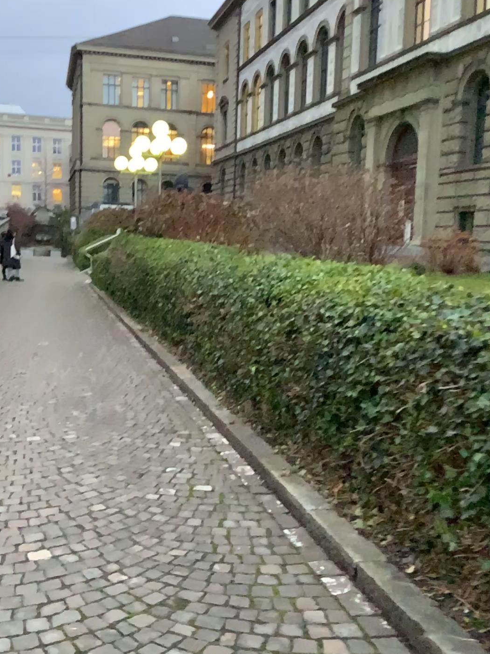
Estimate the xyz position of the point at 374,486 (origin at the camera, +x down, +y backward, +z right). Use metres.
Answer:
(0.81, -3.79, 0.66)

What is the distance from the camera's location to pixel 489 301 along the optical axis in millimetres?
3813

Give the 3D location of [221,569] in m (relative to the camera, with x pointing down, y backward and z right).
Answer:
(1.08, -3.29, -0.11)

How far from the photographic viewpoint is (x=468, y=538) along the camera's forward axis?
2983 mm

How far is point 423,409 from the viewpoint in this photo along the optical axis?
345cm

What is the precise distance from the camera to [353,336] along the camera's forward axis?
4.31 m

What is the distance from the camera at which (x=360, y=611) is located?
296cm

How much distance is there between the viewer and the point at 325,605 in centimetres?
301

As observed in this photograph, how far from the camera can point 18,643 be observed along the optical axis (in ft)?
8.76

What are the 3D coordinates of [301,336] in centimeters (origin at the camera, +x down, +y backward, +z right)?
(6, -487, 37)

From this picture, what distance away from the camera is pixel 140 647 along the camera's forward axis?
2.67 m

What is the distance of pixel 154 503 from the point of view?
13.4ft

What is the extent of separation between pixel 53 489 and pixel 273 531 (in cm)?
136

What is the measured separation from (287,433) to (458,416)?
187cm
